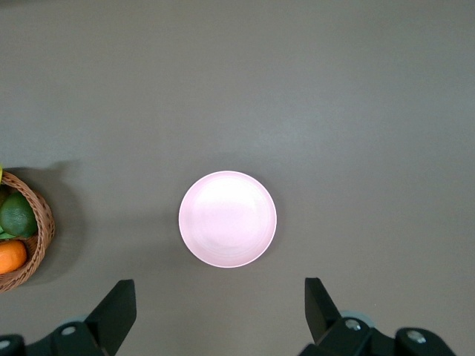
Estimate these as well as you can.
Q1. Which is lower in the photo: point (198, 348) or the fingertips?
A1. In the photo, point (198, 348) appears lower than the fingertips.

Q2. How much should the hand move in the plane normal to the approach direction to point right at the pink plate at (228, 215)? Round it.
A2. Left 1 centimeter / down 7 centimeters.

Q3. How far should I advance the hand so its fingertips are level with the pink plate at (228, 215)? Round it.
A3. 43 centimeters.

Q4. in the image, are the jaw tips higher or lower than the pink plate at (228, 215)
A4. The jaw tips are lower in the image.

